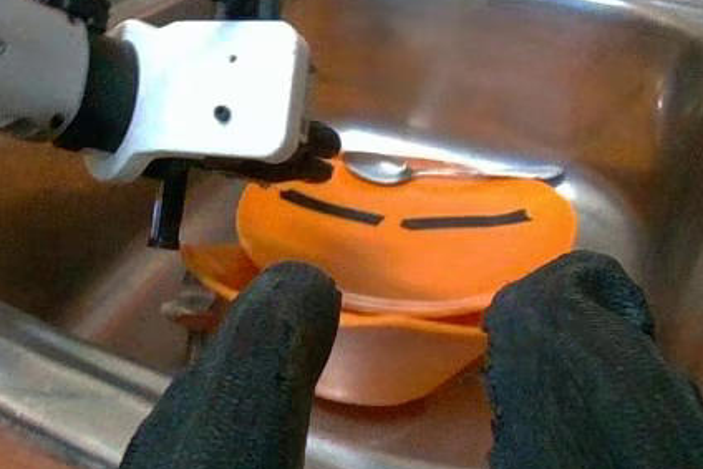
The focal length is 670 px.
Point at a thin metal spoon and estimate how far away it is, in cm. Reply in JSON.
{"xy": [385, 169], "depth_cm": 51.0}
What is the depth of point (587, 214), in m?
0.465
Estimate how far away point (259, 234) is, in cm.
42.4
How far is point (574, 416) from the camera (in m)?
0.070
